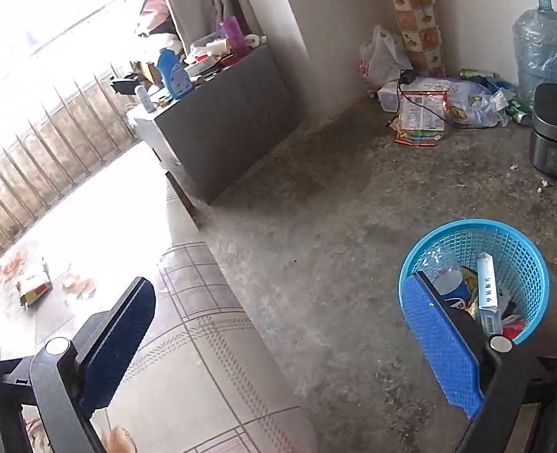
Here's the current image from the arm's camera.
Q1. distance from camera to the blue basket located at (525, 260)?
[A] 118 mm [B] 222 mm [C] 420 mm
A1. [C]

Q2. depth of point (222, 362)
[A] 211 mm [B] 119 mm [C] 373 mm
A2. [A]

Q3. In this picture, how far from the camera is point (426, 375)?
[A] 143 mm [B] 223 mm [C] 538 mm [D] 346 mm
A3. [C]

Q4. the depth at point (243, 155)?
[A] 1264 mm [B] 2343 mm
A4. [A]

